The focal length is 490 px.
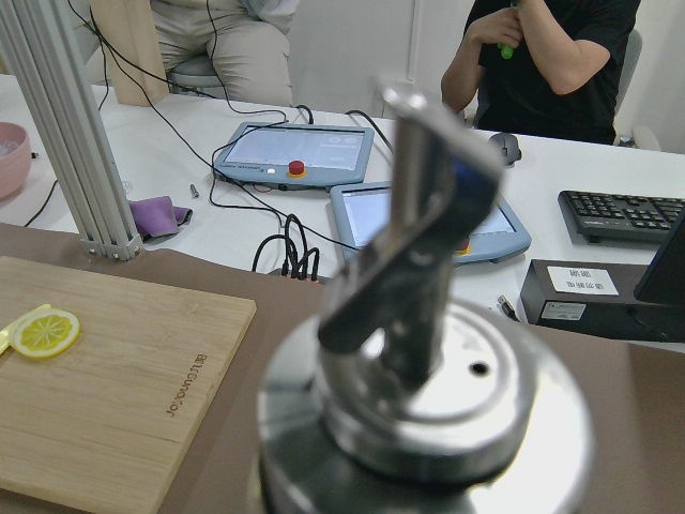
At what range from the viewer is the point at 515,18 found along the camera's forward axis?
3.911 feet

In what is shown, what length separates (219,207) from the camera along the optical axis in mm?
898

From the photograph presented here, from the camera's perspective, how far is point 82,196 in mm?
564

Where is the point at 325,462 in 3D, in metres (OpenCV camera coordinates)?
(-0.006, 0.066, 0.159)

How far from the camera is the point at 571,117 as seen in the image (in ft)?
4.362

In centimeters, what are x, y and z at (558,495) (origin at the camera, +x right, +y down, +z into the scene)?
(6.6, 7.4, 15.2)

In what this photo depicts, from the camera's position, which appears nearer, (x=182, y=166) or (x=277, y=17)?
(x=182, y=166)

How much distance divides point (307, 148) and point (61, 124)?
21.71 inches

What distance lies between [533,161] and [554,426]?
945mm

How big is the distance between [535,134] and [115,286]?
1215mm

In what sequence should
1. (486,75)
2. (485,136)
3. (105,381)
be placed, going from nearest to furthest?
(105,381)
(485,136)
(486,75)

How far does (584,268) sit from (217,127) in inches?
32.95

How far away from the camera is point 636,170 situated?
99.1cm

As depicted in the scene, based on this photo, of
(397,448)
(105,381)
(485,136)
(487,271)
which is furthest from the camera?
(485,136)

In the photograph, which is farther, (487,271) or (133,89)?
(133,89)

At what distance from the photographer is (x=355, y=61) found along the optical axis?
233.8cm

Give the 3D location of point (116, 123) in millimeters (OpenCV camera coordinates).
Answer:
(-533, -309, 1159)

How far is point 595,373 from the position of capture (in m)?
0.494

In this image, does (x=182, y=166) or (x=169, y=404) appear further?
(x=182, y=166)

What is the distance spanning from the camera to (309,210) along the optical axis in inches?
34.83

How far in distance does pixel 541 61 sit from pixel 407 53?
46.07 inches

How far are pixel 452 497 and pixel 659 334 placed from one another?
1.975 ft

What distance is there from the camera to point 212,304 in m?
0.541
